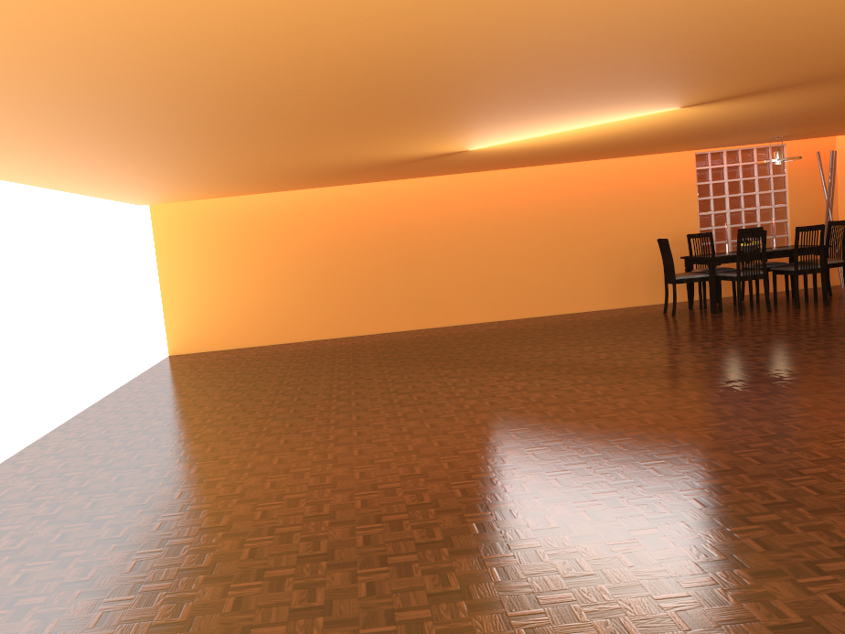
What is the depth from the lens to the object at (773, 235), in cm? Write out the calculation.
Edge pixels: (774, 221), (772, 247)
Real span across the line of sight ≈ 27.3 cm
Span in the image = √((774 - 772)² + (247 - 221)²) = 26 px
Focal length ≈ 810 px
Distance from the camera = focal length × real span / span in the image = 810 × 27.3 / 26 = 850.5 cm
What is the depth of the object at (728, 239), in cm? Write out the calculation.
Edge pixels: (727, 225), (728, 253)
Real span across the line of sight ≈ 29.1 cm
Span in the image = √((728 - 727)² + (253 - 225)²) = 28 px
Distance from the camera = focal length × real span / span in the image = 810 × 29.1 / 28 = 841.8 cm
